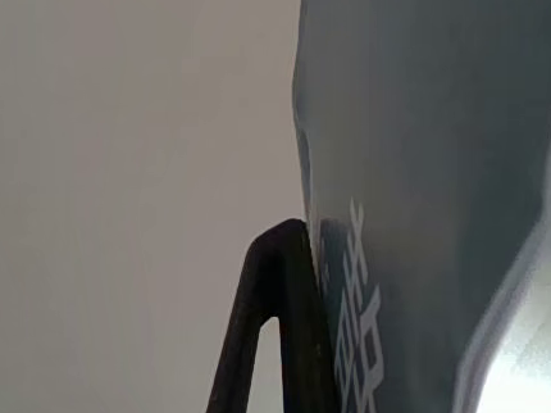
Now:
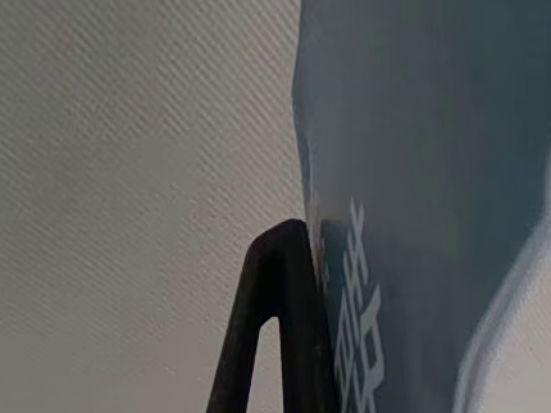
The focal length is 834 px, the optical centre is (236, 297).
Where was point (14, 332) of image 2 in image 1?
out of view
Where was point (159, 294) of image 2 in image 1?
out of view
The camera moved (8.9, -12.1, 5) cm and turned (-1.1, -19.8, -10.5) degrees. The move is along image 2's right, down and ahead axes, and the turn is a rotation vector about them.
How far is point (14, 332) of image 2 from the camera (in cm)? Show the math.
Match in image 1: out of view, so can't triangulate
Depth by eye ~ 18.7 cm
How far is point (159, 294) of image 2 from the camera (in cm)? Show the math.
Match in image 1: out of view, so can't triangulate
Depth by eye ~ 19.3 cm
